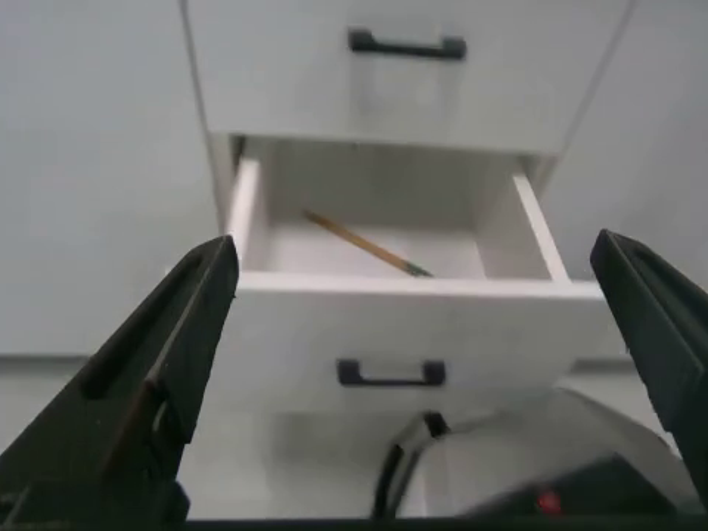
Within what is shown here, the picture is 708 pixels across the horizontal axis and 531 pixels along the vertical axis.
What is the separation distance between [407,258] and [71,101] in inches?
15.93

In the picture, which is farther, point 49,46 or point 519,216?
point 519,216

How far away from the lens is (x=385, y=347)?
41.7 cm

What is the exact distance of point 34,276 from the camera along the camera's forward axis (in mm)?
615

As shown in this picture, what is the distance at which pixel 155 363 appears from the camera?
0.087 meters

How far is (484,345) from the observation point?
430 mm

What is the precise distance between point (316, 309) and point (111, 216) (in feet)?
1.038

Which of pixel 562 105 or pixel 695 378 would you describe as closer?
pixel 695 378

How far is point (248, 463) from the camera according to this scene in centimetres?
73.8

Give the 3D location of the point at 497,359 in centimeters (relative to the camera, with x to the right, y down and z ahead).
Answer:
(13.9, 9.1, 45.5)

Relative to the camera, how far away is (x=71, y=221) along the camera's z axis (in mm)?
548

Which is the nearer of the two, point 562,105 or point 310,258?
point 562,105

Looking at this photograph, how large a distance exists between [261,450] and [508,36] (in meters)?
0.662

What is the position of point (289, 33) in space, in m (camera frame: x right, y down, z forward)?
(-0.054, -0.195, 0.403)

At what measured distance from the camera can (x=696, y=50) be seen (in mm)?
433

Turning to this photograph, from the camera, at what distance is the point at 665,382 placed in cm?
9.3

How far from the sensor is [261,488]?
714 millimetres

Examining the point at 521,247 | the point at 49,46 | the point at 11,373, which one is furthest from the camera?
the point at 11,373

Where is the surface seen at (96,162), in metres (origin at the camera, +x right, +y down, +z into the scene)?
(-0.257, -0.102, 0.488)

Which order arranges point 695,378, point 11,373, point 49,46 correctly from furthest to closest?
1. point 11,373
2. point 49,46
3. point 695,378

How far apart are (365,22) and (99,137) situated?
10.75 inches

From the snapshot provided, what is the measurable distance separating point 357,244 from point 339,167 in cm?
15.0

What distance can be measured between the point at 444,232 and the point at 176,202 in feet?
1.135
